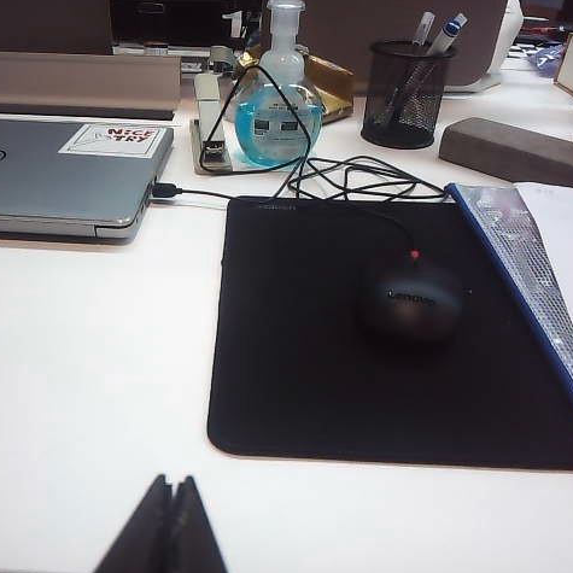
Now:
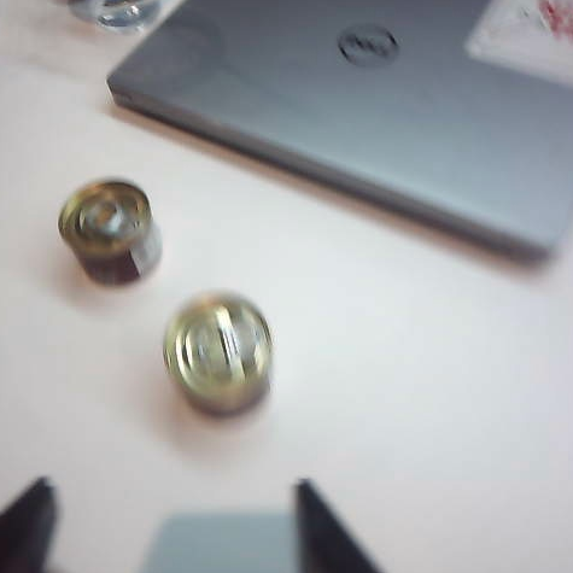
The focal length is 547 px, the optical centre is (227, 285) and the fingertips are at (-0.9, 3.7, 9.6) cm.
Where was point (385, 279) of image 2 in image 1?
[10, 271]
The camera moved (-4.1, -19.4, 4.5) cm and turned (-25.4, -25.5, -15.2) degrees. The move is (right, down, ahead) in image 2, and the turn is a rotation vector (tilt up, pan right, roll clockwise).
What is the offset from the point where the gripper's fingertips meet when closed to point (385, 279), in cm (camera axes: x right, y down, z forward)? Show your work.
Same point in image 1: (10, 271)
Lens distortion: small
With the camera's turn undone = (10, 271) rotated by (25.4, 25.5, 15.2) degrees = (301, -12)
Shift in y = -12 - 279 = -291 px
Pixels from centre = -12 - 285 = -297 px
Depth = (focal length × move down - pixels from centre × move ahead) / shift = (547 × (-19.4) - (-297) × 4.5) / (-291) = (-10611.8 - (-1336.5)) / (-291) = -9275.3 / (-291) = 31.9 cm
Right of the camera = (x - centre x) × depth / focal length = (385 - 227) × 31.9 / 547 = 9.2 cm
Down from the camera = (y - centre y) × depth / focal length = (279 - 285) × 31.9 / 547 = -0.3 cm
From the fingertips = (right, down, depth) - fingertips = (9.2, -0.3, 31.9) - (-0.9, 3.7, 9.6) = (10.1, -4.0, 22.3) cm
Between the fingers? no
